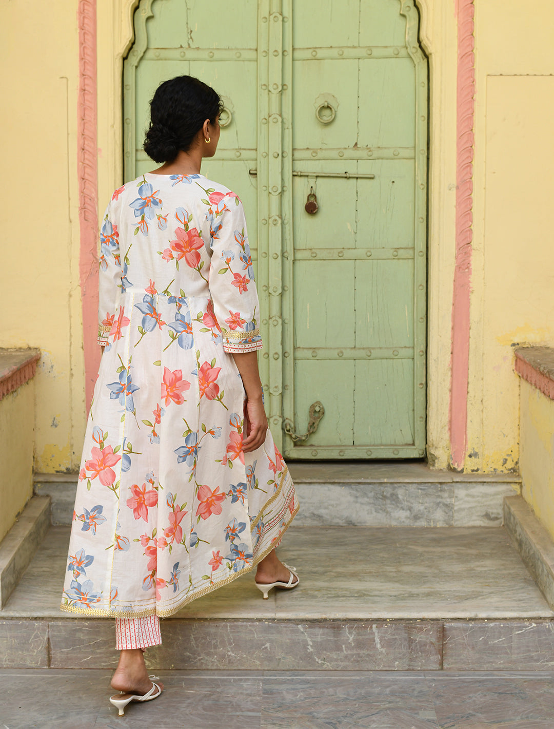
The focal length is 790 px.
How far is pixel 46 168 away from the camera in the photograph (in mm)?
3316

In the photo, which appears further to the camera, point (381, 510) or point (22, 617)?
point (381, 510)

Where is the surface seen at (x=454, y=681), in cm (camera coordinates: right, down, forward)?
(56, 100, 250)

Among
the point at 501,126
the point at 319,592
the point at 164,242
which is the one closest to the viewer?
the point at 164,242

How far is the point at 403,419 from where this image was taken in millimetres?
3609

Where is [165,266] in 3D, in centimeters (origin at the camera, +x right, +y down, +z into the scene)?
(-32, -28, 225)

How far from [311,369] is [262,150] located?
0.99m

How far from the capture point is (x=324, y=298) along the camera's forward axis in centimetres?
355

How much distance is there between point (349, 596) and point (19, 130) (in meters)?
2.29

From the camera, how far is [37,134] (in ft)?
10.8

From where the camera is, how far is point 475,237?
11.0 feet

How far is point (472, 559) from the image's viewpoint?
3072 mm

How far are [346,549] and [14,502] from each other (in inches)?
52.5

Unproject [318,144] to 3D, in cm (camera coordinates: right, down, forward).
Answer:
(18, -96, 346)

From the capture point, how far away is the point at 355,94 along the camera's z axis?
3.44 metres

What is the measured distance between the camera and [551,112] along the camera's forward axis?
3293 millimetres

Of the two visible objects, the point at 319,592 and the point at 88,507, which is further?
the point at 319,592

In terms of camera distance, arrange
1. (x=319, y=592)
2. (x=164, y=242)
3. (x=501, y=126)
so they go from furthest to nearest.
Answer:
(x=501, y=126) > (x=319, y=592) > (x=164, y=242)

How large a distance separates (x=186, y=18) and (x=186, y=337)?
1.80m

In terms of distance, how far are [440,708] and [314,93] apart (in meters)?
2.48

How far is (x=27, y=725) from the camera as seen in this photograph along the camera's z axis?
7.44 ft

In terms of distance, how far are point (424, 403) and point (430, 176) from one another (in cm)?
101
